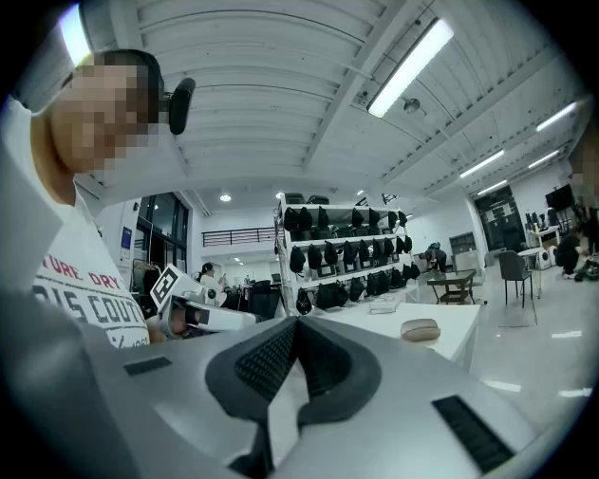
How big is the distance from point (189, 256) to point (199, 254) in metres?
0.78

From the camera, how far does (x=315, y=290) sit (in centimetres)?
139.8

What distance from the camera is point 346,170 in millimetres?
2569

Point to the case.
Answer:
(420, 328)

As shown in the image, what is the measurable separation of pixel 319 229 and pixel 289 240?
490 millimetres

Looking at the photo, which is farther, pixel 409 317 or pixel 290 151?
pixel 290 151

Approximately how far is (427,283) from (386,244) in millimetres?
942

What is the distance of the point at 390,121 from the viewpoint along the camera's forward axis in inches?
58.40

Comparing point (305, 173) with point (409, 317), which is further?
point (305, 173)

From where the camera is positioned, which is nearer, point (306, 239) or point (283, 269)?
point (306, 239)

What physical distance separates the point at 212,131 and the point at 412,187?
4.68 m

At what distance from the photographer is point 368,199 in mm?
2705

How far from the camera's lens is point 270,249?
6.84 meters

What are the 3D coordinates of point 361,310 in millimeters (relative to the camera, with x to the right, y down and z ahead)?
(478, 551, 988)

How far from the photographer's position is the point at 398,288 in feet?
6.08

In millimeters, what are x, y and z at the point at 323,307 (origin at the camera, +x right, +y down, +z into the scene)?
(225, 650, 1271)

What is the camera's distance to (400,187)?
3.11m

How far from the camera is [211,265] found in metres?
2.15
